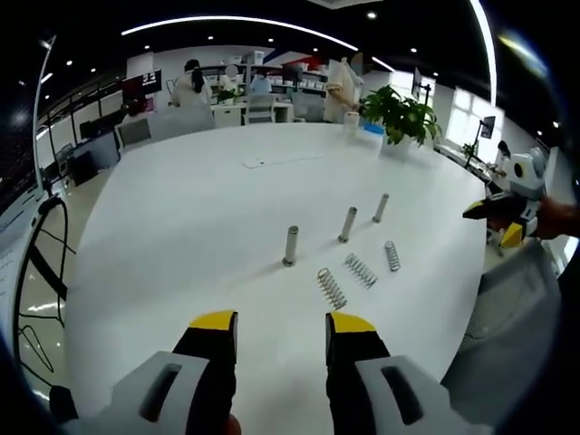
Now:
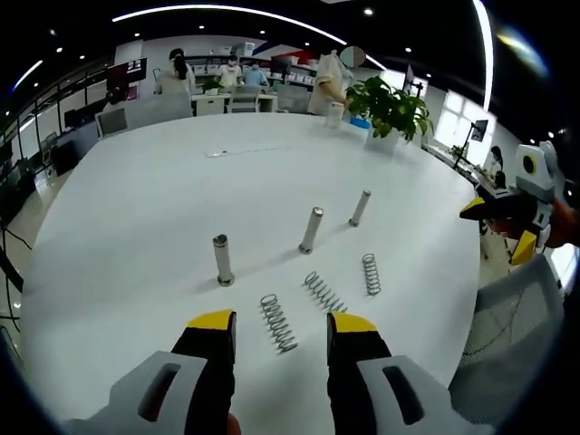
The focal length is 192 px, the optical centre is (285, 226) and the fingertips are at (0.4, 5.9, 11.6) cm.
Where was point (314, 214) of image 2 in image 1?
[350, 212]
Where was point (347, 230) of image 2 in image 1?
[371, 226]
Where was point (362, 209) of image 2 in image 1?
[383, 209]
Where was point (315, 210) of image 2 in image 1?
[351, 209]
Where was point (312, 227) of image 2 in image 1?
[348, 222]
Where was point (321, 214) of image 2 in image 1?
[355, 212]
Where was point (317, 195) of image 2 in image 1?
[346, 198]
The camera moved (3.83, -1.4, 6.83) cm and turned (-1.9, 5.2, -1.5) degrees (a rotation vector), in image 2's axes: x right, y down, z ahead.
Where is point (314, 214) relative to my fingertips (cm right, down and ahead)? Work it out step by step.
In image 1: (350, 212)
Lens distortion: too large to triangulate
Depth by eye ~ 18.7 cm
Right of the camera = (x - centre x) * depth / focal length = (314 - 285) * 18.7 / 192 = 2.8 cm
Down from the camera = (y - centre y) * depth / focal length = (214 - 226) * 18.7 / 192 = -1.2 cm
From the fingertips = (right, down, depth) - fingertips = (2.8, -1.2, 18.7) - (0.4, 5.9, 11.6) = (2.4, -7.1, 7.1) cm
Would closing now pinch that exact spot? no
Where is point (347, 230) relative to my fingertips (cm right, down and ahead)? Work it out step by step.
In image 1: (371, 226)
Lens distortion: small
Without the rotation = (371, 226) rotated by (1.9, -5.2, 1.5) degrees = (351, 222)
Disparity in y = 222 - 230 = -8 px, too small to triangulate
Depth by eye ~ 26.6 cm
Right of the camera ~ 8.9 cm
Down from the camera ~ 0.6 cm
From the fingertips = (right, down, depth) - fingertips = (8.9, 0.6, 26.6) - (0.4, 5.9, 11.6) = (8.5, -5.3, 15.0) cm
Would closing now pinch that exact spot? no
